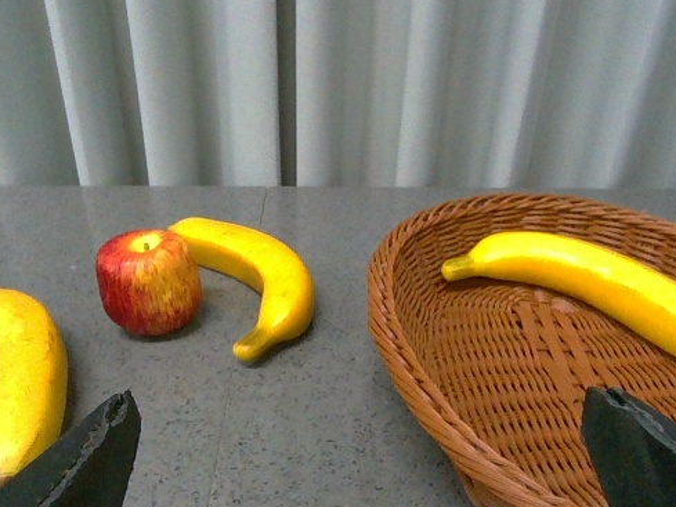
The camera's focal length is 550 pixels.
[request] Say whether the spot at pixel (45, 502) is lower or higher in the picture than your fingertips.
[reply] Lower
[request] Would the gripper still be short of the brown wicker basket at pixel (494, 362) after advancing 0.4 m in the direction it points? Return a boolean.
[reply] False
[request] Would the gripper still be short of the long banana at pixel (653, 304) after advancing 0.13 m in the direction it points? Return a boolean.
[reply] True
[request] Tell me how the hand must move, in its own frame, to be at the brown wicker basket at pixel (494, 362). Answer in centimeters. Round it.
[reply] right 11, down 14 and forward 19
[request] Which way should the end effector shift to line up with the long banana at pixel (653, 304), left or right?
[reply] right
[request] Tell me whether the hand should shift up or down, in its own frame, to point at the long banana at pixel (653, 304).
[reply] down
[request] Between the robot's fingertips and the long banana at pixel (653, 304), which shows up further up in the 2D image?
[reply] The long banana at pixel (653, 304)
